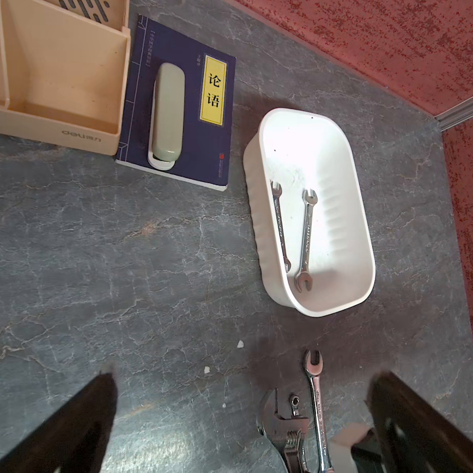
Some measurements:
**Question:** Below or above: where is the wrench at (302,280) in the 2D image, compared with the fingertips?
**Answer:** above

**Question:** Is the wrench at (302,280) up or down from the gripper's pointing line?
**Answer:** down

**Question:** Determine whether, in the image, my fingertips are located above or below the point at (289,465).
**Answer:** above

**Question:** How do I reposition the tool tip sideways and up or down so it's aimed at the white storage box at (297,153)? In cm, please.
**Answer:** right: 8.7, up: 0.5

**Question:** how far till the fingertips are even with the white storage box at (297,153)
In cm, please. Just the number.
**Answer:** 37.2

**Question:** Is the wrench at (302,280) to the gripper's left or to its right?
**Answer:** right

